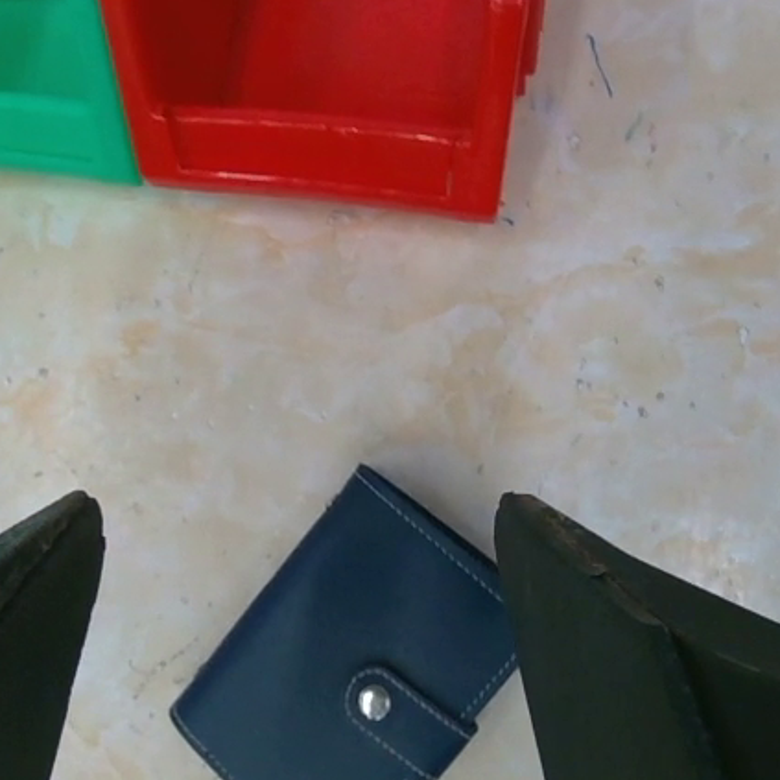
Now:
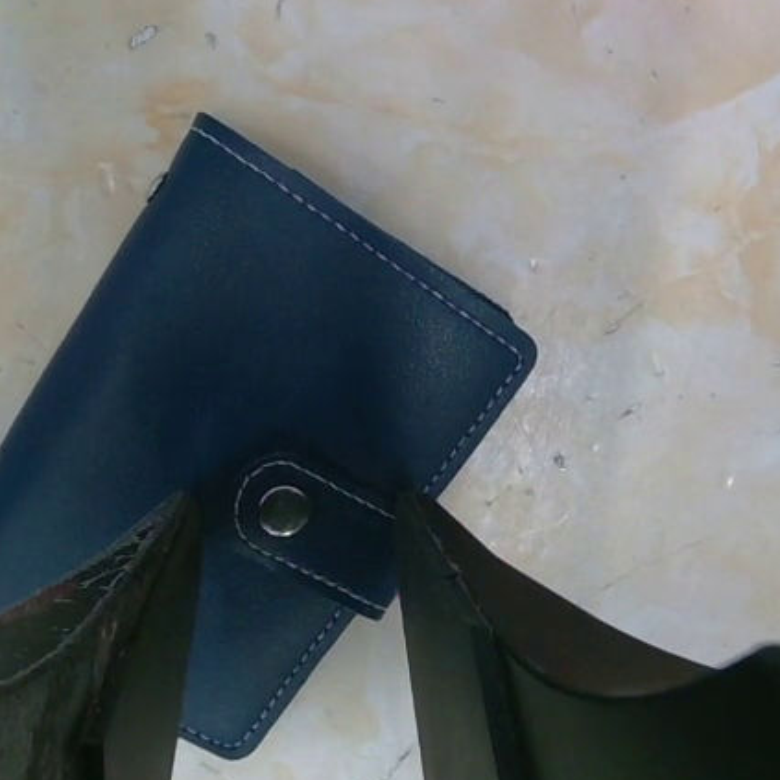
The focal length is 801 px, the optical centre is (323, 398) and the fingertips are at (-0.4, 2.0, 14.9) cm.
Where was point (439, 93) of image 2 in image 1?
[270, 323]
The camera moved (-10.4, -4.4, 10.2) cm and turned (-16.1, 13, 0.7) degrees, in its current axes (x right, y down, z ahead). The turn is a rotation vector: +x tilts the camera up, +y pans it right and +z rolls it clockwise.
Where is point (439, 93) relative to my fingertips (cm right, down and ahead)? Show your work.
Match in image 1: (270, 323)
Lens distortion: small
Corrected for the turn = (270, 323) rotated by (16.1, -13, -0.7) degrees = (67, 75)
Disparity in x = 67 - 439 = -372 px
Pixels from centre = 67 - 323 = -256 px
Depth = (focal length * move right - pixels from centre * move ahead) / disparity = (801 * (-10.4) - (-256) * 10.2) / (-372) = (-8330.4 - (-2611.2)) / (-372) = -5719.2 / (-372) = 15.4 cm
Right of the camera = (x - centre x) * depth / focal length = (439 - 323) * 15.4 / 801 = 2.2 cm
Down from the camera = (y - centre y) * depth / focal length = (93 - 398) * 15.4 / 801 = -5.9 cm
Offset = (right, down, depth) - fingertips = (2.2, -5.9, 15.4) - (-0.4, 2.0, 14.9) = (2.6, -7.9, 0.5) cm
Would closing now pinch that exact spot? no
